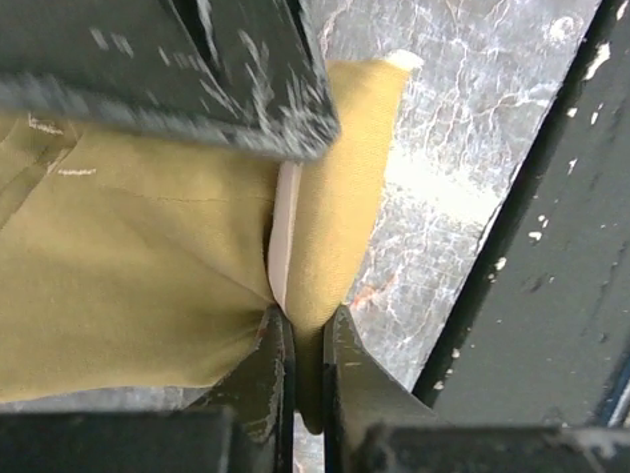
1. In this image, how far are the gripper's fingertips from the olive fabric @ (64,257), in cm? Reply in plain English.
From the fingertips, the distance to the olive fabric @ (64,257) comes to 6.9 cm.
